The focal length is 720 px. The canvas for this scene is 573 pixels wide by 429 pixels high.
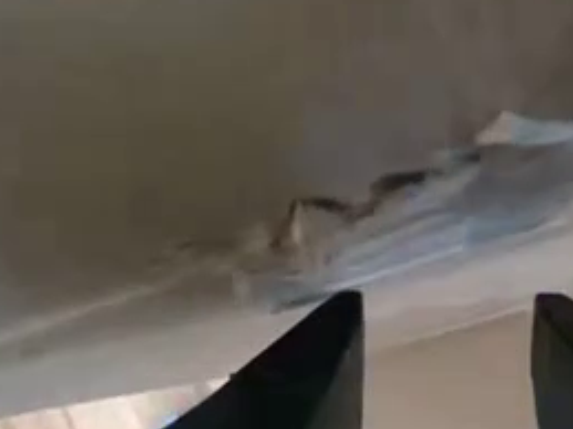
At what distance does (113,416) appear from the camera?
1.272 feet

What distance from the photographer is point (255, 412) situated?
2.69 inches

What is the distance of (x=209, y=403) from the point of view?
71 mm

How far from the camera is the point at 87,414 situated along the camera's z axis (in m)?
0.393

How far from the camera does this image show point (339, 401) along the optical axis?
80mm

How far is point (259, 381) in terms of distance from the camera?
7.5cm

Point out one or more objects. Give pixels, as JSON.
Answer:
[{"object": "taped wall", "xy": [507, 191]}]
